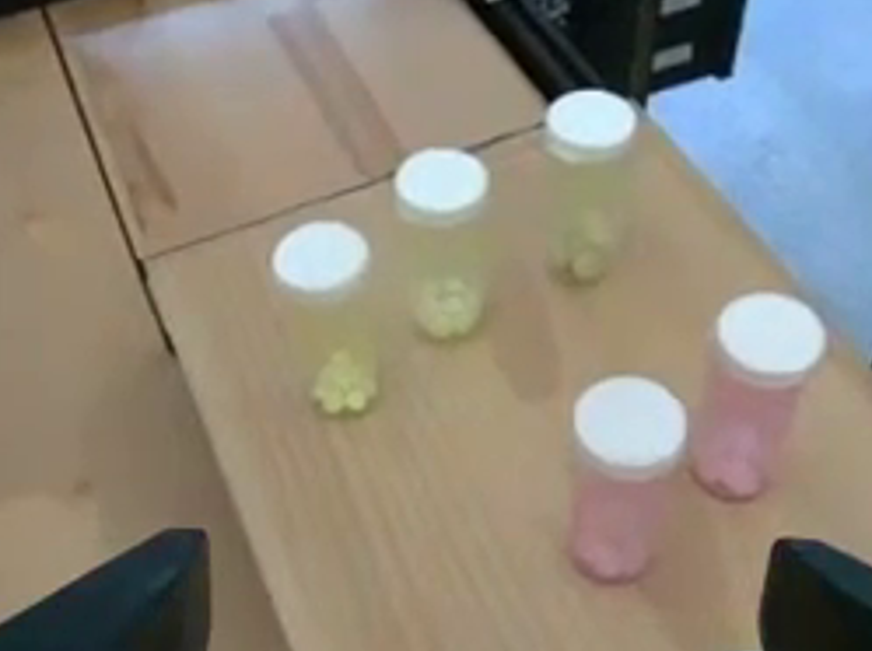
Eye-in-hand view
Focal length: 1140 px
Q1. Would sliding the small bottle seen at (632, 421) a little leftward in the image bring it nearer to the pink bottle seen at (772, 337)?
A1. No

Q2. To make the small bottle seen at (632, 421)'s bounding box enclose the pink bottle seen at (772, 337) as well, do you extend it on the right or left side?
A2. Right

